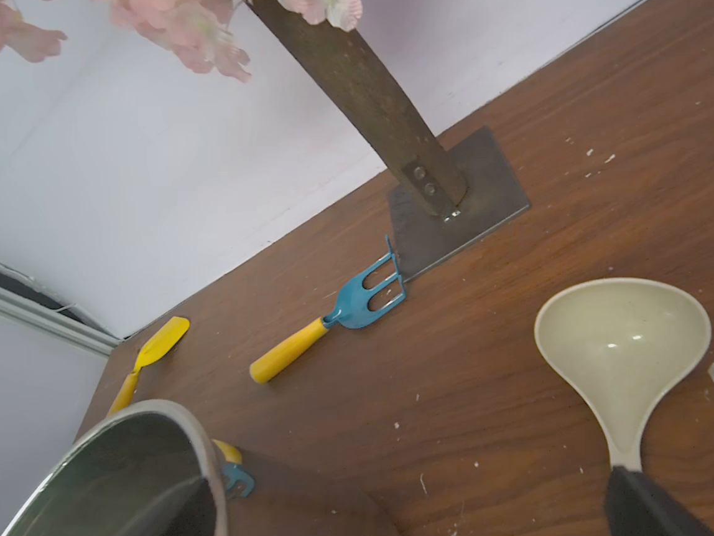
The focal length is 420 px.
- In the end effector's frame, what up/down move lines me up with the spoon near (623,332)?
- Down 0.07 m
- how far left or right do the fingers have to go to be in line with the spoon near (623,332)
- Right 0.15 m
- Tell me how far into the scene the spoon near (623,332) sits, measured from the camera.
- 0.26 m
